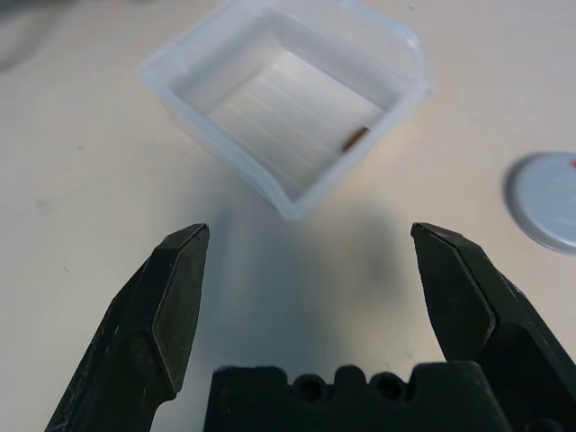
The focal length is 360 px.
Q: Given the point at <184, 334> and the point at <139, 182>, return the one farther from the camera.
(A) the point at <184, 334>
(B) the point at <139, 182>
A: (B)
Q: Which of the two, the point at <68, 47> or the medicine at pixel <357, 137>, is further from the camera?
(A) the medicine at pixel <357, 137>
(B) the point at <68, 47>
A: (B)
Q: Please tell me the depth of the point at <265, 234> as seen from the camera.
(A) 28 centimeters
(B) 17 centimeters
(C) 10 centimeters
A: (B)
Q: closer one? the point at <307, 187> / the point at <552, 373>
(A) the point at <552, 373>
(B) the point at <307, 187>
A: (A)
Q: What's the distance to the point at <384, 413> from the camera position?
(A) 6 centimeters
(B) 3 centimeters
A: (A)
Q: How far is the point at <552, 373> to the medicine at pixel <357, 137>?
(A) 33 centimeters
(B) 50 centimeters
(C) 14 centimeters
(D) 22 centimeters
A: (C)
Q: How far is the point at <384, 413> located from the point at <68, 47>?
(A) 50 centimeters
(B) 30 centimeters
(C) 84 centimeters
A: (B)
